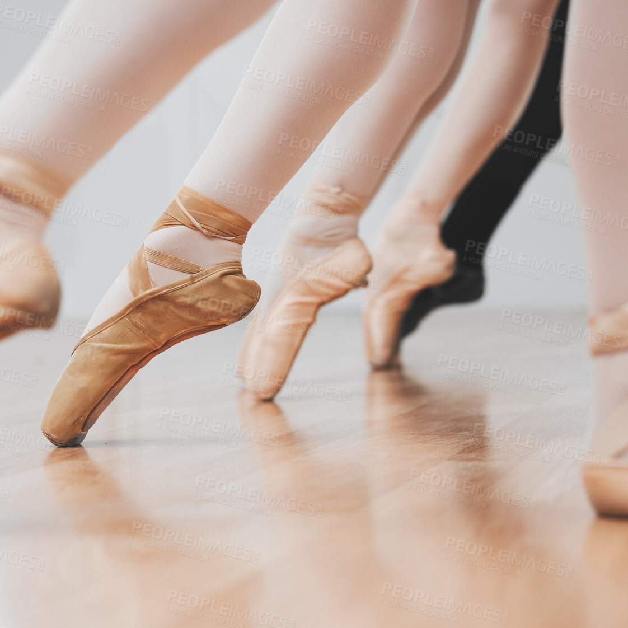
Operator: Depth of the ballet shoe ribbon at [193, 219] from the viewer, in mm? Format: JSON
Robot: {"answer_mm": 947}
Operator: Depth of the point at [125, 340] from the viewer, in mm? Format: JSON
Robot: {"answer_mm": 956}
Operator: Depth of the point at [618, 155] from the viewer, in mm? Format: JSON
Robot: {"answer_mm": 822}
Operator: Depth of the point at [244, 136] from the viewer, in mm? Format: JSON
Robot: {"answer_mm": 928}
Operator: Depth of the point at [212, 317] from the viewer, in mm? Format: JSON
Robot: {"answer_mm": 959}
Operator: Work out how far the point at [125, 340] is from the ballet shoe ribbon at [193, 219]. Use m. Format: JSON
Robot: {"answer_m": 0.119}
